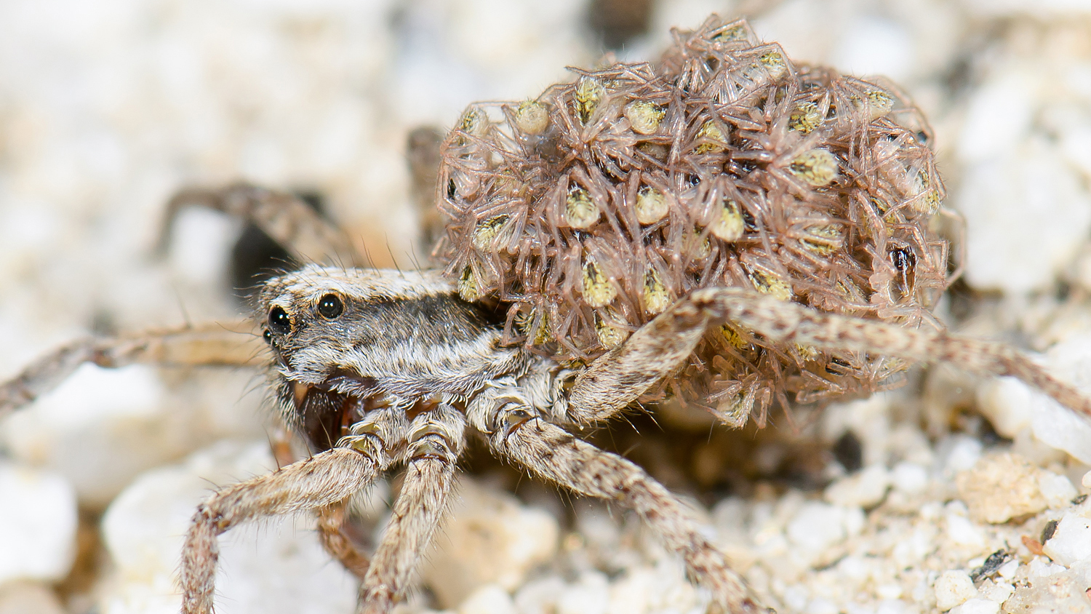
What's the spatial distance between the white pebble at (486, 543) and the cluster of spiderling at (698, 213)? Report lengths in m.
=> 0.009 m
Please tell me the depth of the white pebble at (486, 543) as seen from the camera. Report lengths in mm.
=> 26 mm
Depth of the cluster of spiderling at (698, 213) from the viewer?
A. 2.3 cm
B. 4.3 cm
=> A
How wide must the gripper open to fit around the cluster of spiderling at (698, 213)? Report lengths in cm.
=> 1.0 cm
